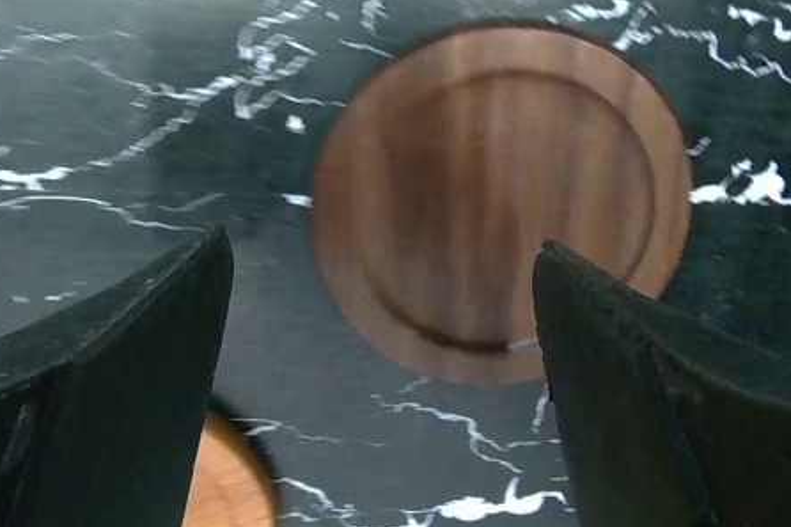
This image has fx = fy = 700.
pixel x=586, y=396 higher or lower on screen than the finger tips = Lower.
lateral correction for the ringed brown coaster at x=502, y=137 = Right.
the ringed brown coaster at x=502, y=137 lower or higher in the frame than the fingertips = Higher.
